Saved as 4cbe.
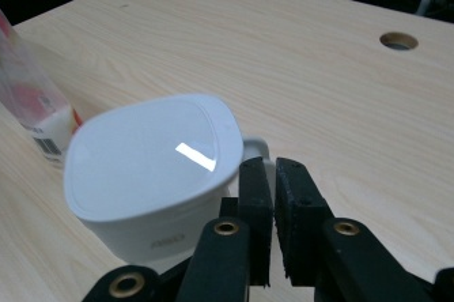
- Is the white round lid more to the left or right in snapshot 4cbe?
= left
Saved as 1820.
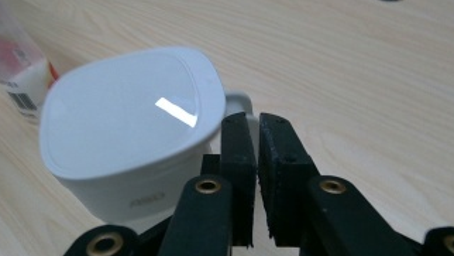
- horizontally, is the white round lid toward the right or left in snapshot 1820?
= left
